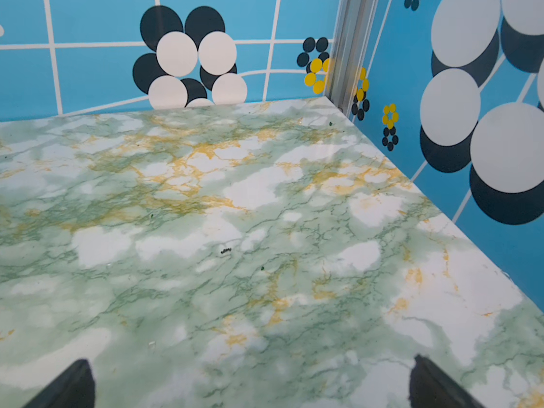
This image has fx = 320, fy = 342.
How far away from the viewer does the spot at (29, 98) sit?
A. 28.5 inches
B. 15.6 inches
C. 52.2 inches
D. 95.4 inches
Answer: B
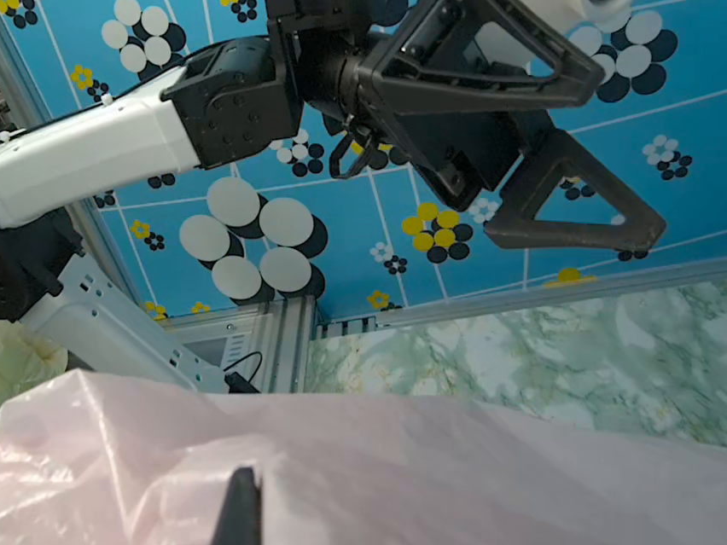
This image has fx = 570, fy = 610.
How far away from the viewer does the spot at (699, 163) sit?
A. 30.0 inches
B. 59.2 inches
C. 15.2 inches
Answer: A
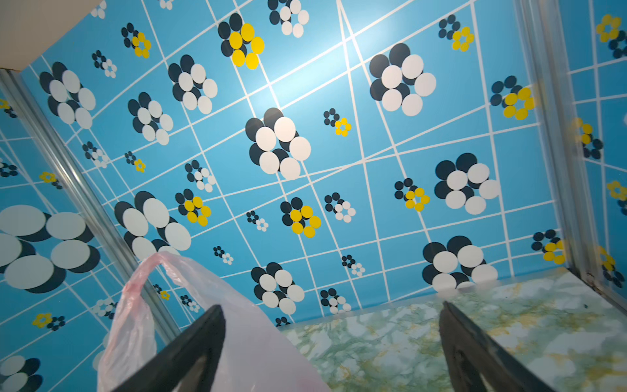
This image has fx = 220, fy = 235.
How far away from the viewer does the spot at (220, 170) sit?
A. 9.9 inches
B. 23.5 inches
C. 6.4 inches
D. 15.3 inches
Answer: B
